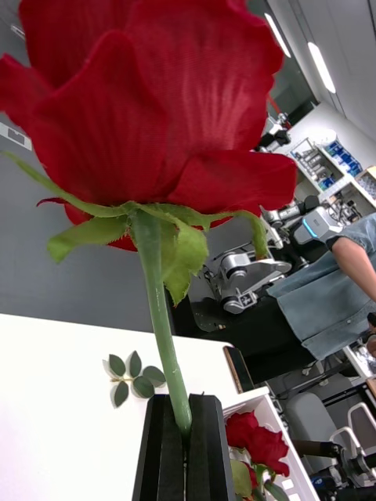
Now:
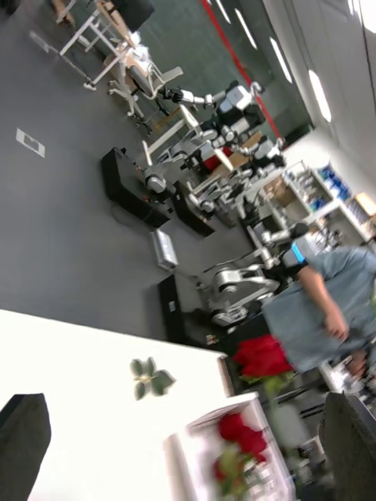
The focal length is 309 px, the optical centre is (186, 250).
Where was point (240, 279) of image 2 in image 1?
[249, 262]
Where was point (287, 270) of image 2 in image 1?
[298, 249]
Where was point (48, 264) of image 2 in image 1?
[39, 260]
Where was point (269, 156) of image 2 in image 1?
[272, 132]
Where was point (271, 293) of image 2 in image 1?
[283, 276]
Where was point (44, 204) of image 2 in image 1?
[33, 198]
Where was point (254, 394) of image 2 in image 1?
[266, 389]
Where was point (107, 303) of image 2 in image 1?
[108, 298]
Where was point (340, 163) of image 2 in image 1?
[348, 138]
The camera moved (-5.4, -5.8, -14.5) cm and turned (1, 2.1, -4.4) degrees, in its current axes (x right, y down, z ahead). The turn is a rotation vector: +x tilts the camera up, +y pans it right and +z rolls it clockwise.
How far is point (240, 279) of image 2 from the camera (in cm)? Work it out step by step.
Match in image 1: (249, 262)
Lens distortion: small
With the camera's turn undone = (249, 262) rotated by (-1, -2.1, 4.4) degrees = (236, 272)
Disparity in y = 272 − 279 = -7 px, too small to triangulate
Estimated depth ≈ 219.7 cm
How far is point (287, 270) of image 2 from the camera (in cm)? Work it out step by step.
Match in image 1: (298, 249)
Lens distortion: small
With the camera's turn undone = (298, 249) rotated by (-1, -2.1, 4.4) degrees = (285, 262)
Disparity in y = 262 − 270 = -8 px, too small to triangulate
Estimated depth ≈ 221.1 cm
